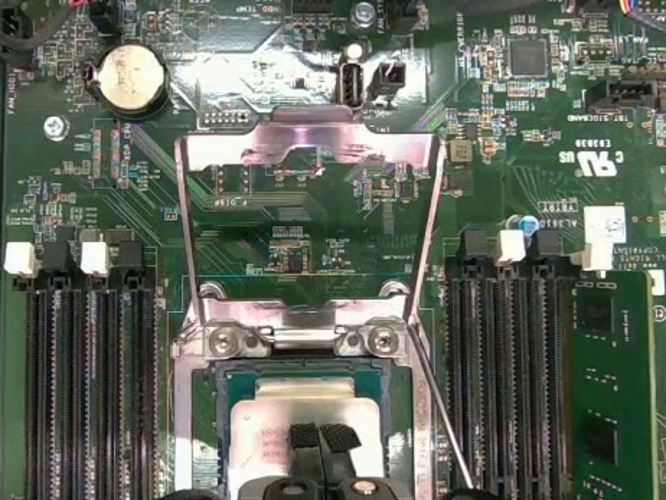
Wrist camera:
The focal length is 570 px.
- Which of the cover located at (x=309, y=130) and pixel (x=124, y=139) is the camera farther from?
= pixel (x=124, y=139)
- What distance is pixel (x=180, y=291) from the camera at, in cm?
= 16.9
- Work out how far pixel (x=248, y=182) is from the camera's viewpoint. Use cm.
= 17.2
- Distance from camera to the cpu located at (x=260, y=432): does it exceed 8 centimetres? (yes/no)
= Yes
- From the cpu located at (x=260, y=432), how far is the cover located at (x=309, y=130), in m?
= 0.088
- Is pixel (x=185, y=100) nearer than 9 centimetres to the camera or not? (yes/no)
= No
